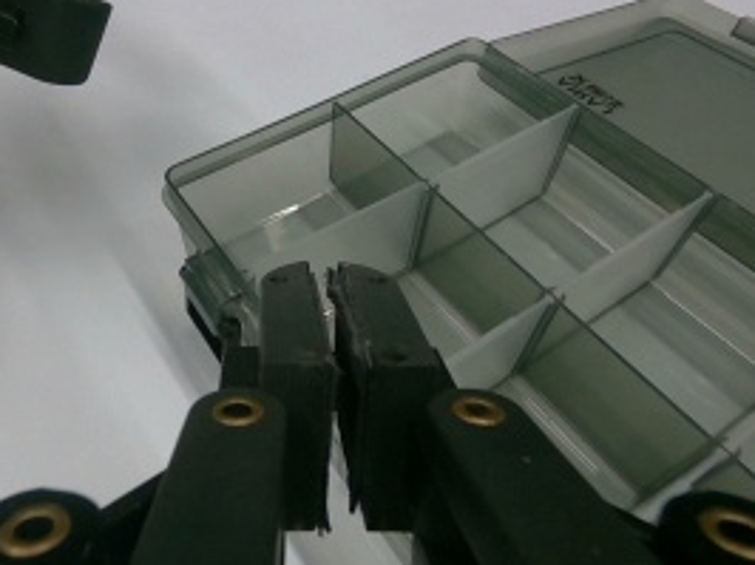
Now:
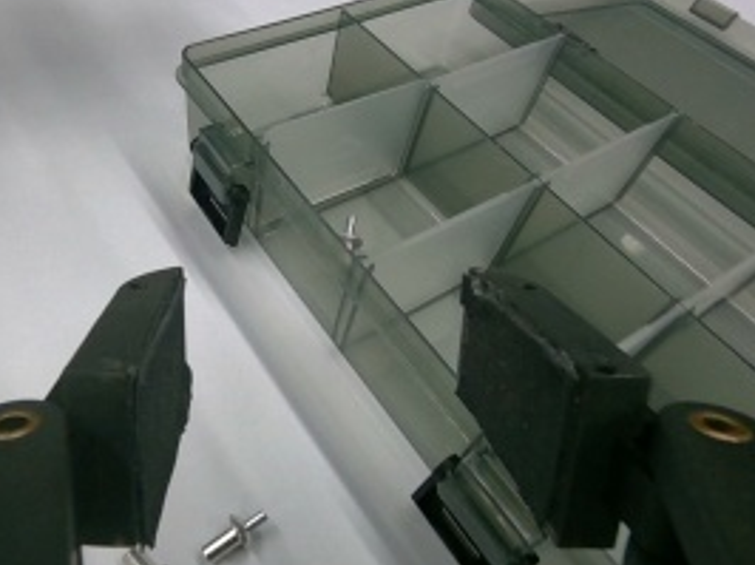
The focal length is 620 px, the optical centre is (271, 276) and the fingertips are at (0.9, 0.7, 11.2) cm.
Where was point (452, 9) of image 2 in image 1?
[458, 77]
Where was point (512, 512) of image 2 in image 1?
out of view
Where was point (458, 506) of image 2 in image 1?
out of view
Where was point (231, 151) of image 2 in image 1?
[217, 284]
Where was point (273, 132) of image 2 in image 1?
[259, 264]
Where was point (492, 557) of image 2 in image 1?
out of view
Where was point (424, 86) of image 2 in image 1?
[423, 188]
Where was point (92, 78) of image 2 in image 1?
[89, 192]
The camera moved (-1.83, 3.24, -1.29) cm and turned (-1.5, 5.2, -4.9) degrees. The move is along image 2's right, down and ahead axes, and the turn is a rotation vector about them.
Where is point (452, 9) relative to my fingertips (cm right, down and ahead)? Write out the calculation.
Match in image 1: (458, 77)
Lens distortion: small
Corrected for the turn = (458, 77) rotated by (1.5, -5.2, 4.9) degrees = (416, 78)
Shift in y = 78 - 9 = 69 px
Pixels from centre = 78 - 276 = -198 px
Depth = (focal length * move down - pixels from centre * move ahead) / shift = (620 * 3.24 - (-198) * (-1.29)) / 69 = (2008.8 - 255.42) / 69 = 1753.38 / 69 = 25.4 cm
Right of the camera = (x - centre x) * depth / focal length = (452 - 271) * 25.4 / 620 = 7.4 cm
Down from the camera = (y - centre y) * depth / focal length = (9 - 276) * 25.4 / 620 = -10.9 cm
Offset = (right, down, depth) - fingertips = (7.4, -10.9, 25.4) - (0.9, 0.7, 11.2) = (6.5, -11.6, 14.2) cm
Is that point where the fingertips would close? no
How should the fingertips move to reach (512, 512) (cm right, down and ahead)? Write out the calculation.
Match in image 1: out of view, so can't triangulate
Estimated depth ≈ 12.4 cm
Right of the camera = (x - centre x) * depth / focal length = (512 - 271) * 12.4 / 620 = 4.8 cm
Down from the camera = (y - centre y) * depth / focal length = (512 - 276) * 12.4 / 620 = 4.7 cm
Offset = (right, down, depth) - fingertips = (4.8, 4.7, 12.4) - (0.9, 0.7, 11.2) = (3.9, 4.0, 1.2) cm
Is that point where the fingertips would close? no
